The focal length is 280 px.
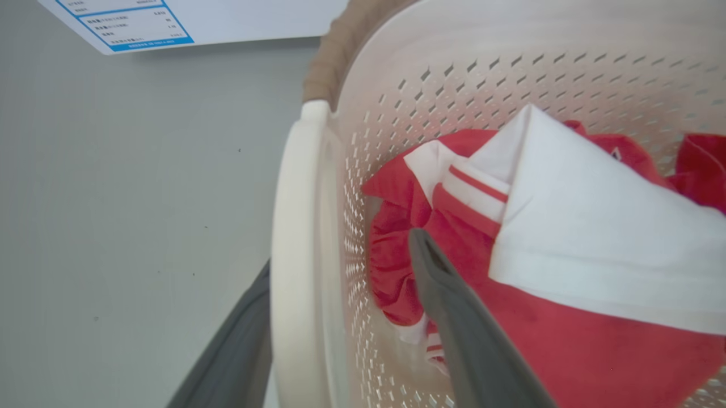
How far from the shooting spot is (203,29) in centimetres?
18.5

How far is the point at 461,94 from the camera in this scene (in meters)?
0.15

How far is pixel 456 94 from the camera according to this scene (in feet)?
0.49

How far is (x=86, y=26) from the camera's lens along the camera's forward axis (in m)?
0.17

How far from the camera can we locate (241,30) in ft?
0.62

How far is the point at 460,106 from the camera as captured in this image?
158 millimetres

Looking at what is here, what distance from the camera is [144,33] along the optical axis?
183 mm
